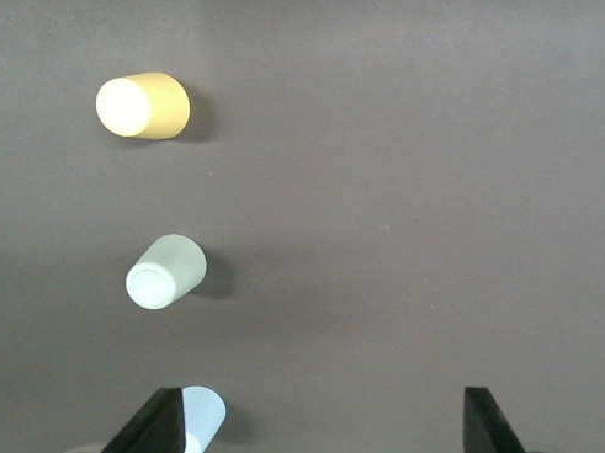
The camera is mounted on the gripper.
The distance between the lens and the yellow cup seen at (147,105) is 477mm.
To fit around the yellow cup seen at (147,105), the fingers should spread 66mm.
